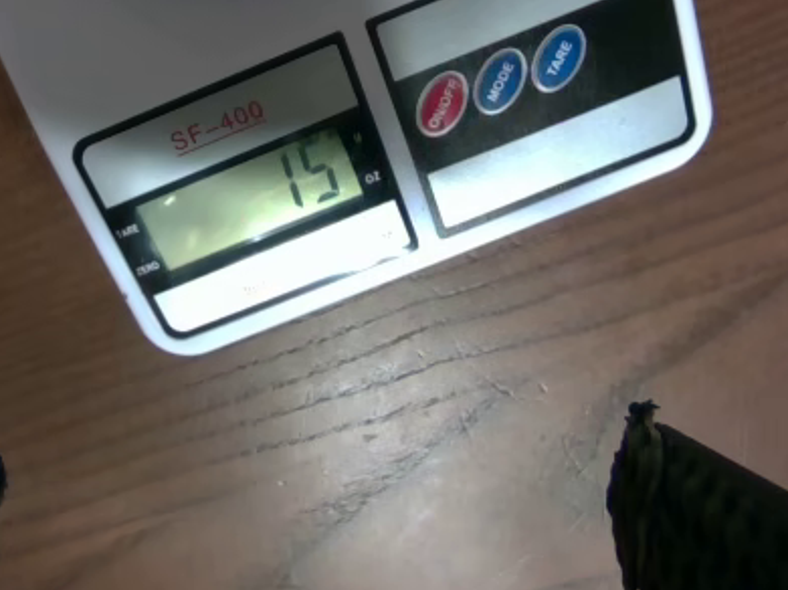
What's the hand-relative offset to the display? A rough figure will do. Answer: 0.00 m left, 0.01 m up and 0.08 m forward to reach the display.
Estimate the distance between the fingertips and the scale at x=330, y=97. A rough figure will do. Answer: Looks like 0.09 m.
